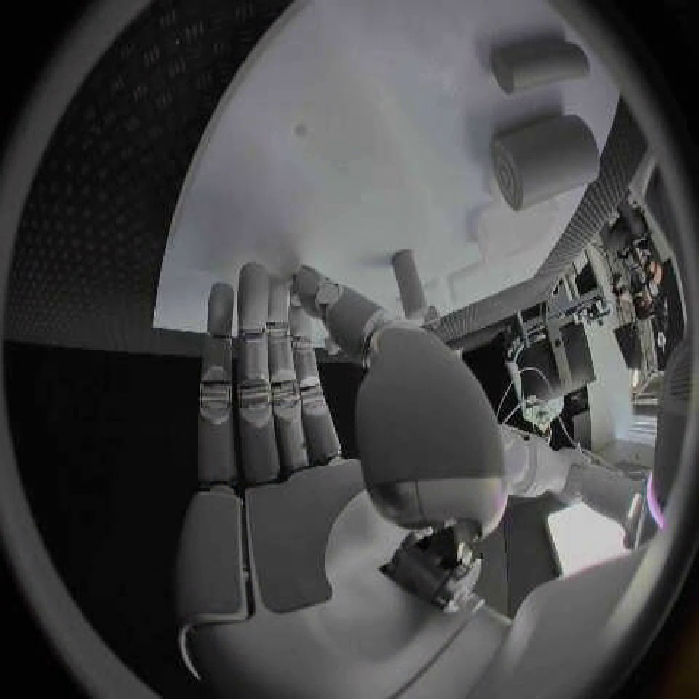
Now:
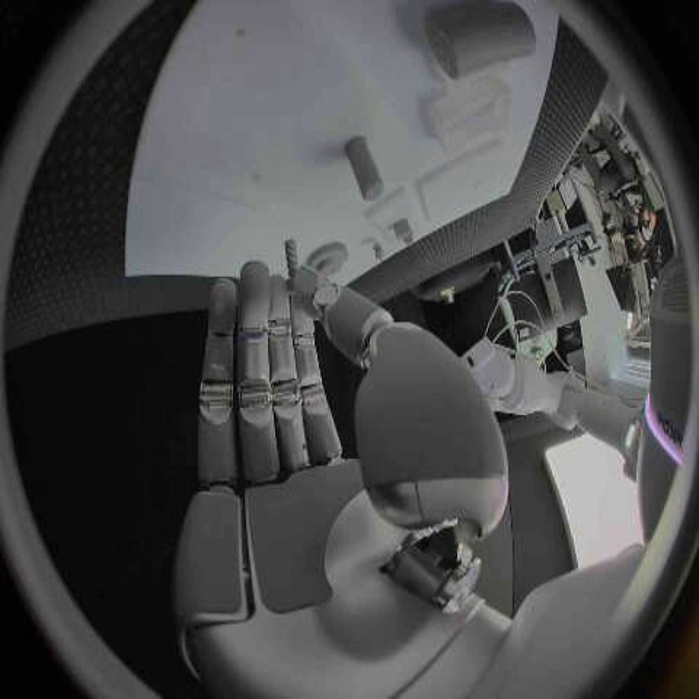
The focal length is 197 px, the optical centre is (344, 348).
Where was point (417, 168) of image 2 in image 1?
[453, 266]
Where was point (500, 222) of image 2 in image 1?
[517, 299]
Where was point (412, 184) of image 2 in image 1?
[446, 276]
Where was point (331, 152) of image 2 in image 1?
[378, 260]
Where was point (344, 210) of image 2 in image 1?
[377, 300]
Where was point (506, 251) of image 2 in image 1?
[517, 320]
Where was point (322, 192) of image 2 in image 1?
[361, 288]
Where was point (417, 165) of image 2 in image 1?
[454, 264]
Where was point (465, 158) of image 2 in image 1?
[499, 257]
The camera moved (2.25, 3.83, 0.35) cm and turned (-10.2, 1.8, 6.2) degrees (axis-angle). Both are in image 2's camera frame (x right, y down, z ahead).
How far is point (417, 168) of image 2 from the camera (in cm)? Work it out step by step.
Same point in image 1: (453, 266)
Lens distortion: too large to triangulate
Estimated depth ≈ 15.9 cm
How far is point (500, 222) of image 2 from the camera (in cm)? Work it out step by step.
Same point in image 1: (517, 299)
Lens distortion: too large to triangulate
Estimated depth ≈ 35.5 cm
